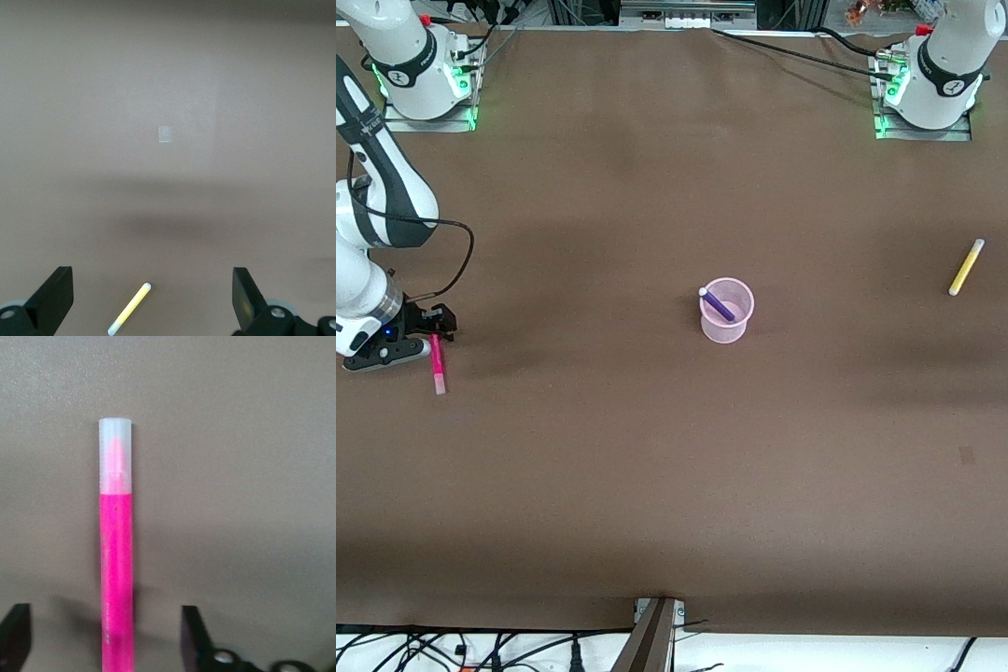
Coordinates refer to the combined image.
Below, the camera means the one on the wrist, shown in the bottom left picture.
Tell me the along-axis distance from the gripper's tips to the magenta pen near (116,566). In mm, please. 5 mm
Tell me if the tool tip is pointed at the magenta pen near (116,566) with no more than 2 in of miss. Yes
